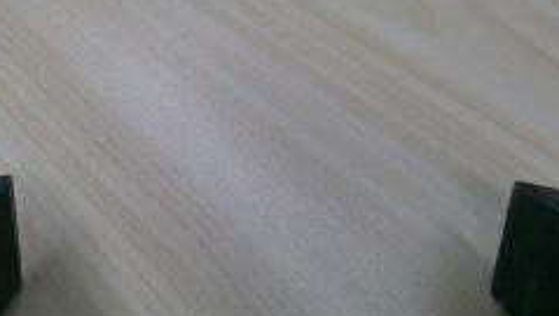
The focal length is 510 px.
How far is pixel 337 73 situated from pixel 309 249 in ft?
0.146

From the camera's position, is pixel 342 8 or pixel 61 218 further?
pixel 342 8

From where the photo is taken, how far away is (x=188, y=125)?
0.370 feet

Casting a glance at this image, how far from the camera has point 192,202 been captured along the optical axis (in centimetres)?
10.5

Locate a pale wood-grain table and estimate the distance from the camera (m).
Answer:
(237, 55), 0.124 m

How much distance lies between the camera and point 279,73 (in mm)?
123

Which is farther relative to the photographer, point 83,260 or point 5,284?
point 83,260

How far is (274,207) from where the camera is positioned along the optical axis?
10.7 centimetres

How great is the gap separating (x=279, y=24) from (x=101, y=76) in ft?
0.151

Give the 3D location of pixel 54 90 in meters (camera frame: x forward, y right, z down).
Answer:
(0.113, -0.052, -0.016)

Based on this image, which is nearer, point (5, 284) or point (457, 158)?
point (5, 284)

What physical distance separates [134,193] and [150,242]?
11mm

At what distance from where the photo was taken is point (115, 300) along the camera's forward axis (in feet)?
0.307

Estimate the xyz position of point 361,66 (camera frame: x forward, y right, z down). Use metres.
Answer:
(0.127, 0.019, -0.022)

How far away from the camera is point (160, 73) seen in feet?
0.388

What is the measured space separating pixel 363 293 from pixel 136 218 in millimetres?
47

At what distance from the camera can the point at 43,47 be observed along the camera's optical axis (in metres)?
0.118

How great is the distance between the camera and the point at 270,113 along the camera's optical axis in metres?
0.117
